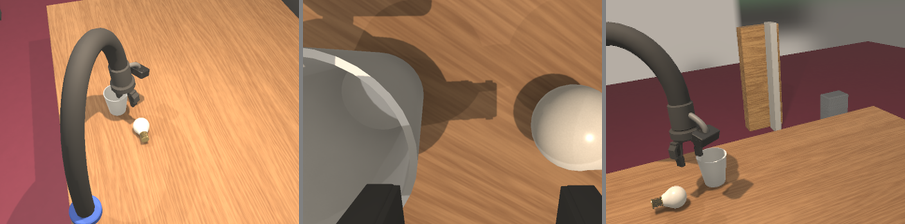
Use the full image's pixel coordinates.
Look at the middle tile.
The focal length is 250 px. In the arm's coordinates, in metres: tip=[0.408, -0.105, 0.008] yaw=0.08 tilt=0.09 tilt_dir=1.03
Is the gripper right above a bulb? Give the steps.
Bulb: pixel (587, 135)
Going straight down, the gripper lands at: (473, 107)
Offset right in the picture ~ 0.059 m
Offset up in the picture ~ 0.001 m
Picture right, in the arm's axes = (cos(yaw), sin(yaw)) = (cos(0.08), sin(0.08)) = (0.997, 0.080)
Picture up, in the arm's axes = (-sin(yaw), cos(yaw)) = (-0.080, 0.997)
Move = offset right * picture right + offset up * picture up = 0.059 * (0.997, 0.080) + 0.001 * (-0.080, 0.997) = (0.059, 0.006) m
New position = tip + move = (0.408, -0.105) + (0.059, 0.006) = (0.467, -0.099) m
Length of the move = sqrt(0.059**2 + 0.006**2) = 0.059 m
Lined up (within 0.02 m)? 0.059 >= 0.02, so no
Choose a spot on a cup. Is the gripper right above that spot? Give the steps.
Cup: pixel (340, 133)
Going straight down, the gripper lands at: (473, 107)
Offset right in the picture ~ -0.085 m
Offset up in the picture ~ -0.008 m
Picture right, in the arm's axes = (cos(yaw), sin(yaw)) = (cos(0.08), sin(0.08)) = (0.997, 0.080)
Picture up, in the arm's axes = (-sin(yaw), cos(yaw)) = (-0.080, 0.997)
Move = offset right * picture right + offset up * picture up = -0.085 * (0.997, 0.080) + (-0.008) * (-0.080, 0.997) = (-0.084, -0.015) m
New position = tip + move = (0.408, -0.105) + (-0.084, -0.015) = (0.324, -0.120) m
Length of the move = sqrt((-0.084)**2 + (-0.015)**2) = 0.085 m
Lined up (within 0.02 m)? 0.085 >= 0.02, so no
